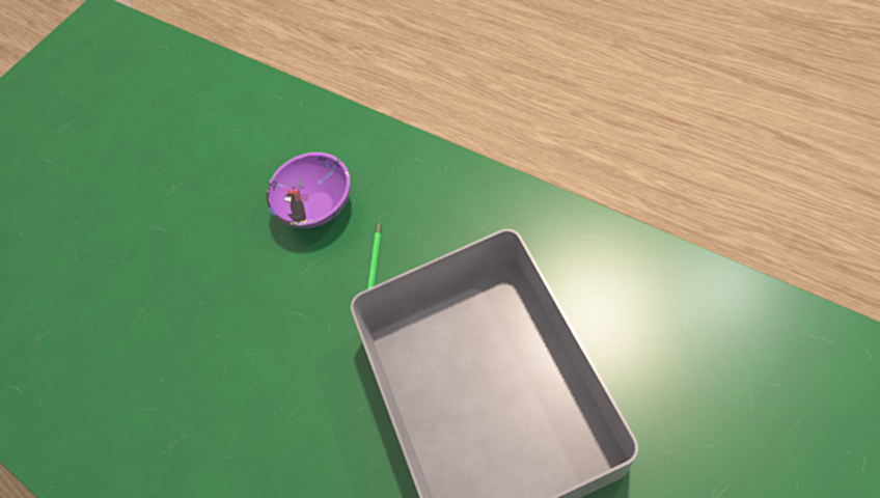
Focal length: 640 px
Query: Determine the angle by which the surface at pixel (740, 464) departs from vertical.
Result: 90°
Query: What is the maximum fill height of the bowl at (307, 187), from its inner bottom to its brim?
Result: 4.2 centimetres
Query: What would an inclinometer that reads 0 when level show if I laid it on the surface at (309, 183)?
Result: 42°
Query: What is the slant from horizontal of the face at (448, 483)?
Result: 0°
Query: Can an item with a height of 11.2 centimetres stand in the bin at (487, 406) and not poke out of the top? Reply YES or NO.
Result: NO
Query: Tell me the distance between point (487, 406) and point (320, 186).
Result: 37.5 centimetres
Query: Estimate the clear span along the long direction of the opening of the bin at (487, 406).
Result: 26.6 centimetres
